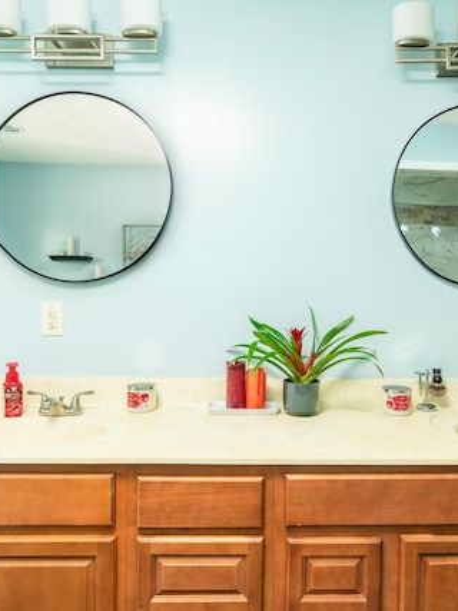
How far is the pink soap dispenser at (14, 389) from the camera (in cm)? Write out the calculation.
Endpoints: (13, 361), (13, 417)
Actual size ≈ 17.8 cm
Apparent size = 417 − 361 = 56 px
Focal length ≈ 510 px
Distance from the camera = focal length × actual size ÷ apparent size = 510 × 17.8 ÷ 56 = 162.1 cm
